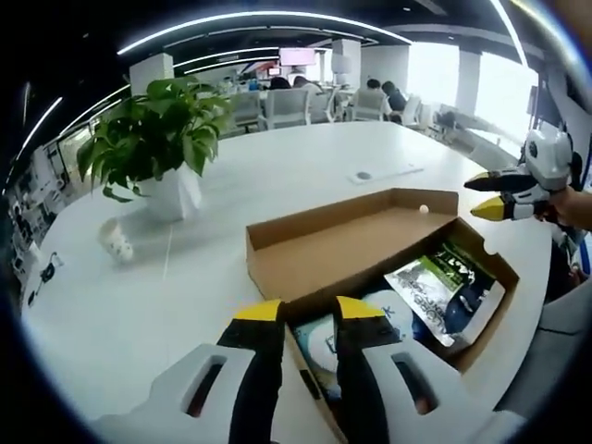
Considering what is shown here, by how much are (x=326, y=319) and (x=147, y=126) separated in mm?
385

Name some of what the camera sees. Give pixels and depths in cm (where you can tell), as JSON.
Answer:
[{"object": "potted green plant", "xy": [157, 139], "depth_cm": 25.2}, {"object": "small white ball", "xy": [424, 209], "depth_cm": 30.6}, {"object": "paper cup", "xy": [117, 242]}, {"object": "socket strip", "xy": [384, 173], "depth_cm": 52.5}, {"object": "brown cardboard shoe box", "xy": [481, 342]}]

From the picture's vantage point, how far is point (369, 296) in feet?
0.61

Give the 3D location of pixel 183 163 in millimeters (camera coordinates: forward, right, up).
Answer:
(329, -240, 103)

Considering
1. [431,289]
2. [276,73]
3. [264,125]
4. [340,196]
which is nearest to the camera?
[431,289]

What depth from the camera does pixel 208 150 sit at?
0.33 metres

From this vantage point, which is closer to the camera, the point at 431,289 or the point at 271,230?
the point at 431,289

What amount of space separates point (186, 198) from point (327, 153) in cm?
46.1

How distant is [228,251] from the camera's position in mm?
320

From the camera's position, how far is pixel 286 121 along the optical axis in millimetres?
1977

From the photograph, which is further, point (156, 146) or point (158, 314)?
point (156, 146)

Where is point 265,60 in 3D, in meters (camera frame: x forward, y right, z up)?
(4.848, -1.244, 5.006)

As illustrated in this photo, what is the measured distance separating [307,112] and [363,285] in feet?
7.18

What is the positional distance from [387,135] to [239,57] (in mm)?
6422

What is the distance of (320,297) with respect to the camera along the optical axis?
0.576ft

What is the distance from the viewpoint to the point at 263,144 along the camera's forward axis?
0.73 meters

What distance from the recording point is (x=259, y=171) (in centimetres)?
54.6

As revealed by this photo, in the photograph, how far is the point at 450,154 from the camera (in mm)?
704
